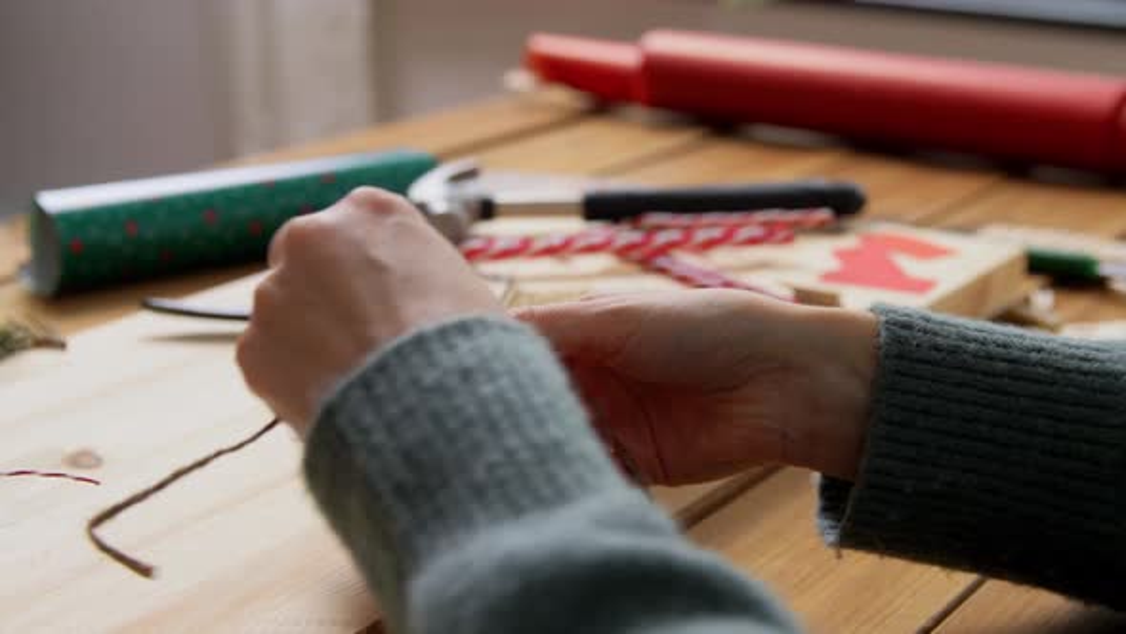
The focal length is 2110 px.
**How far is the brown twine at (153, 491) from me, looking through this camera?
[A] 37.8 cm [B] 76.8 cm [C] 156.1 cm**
B

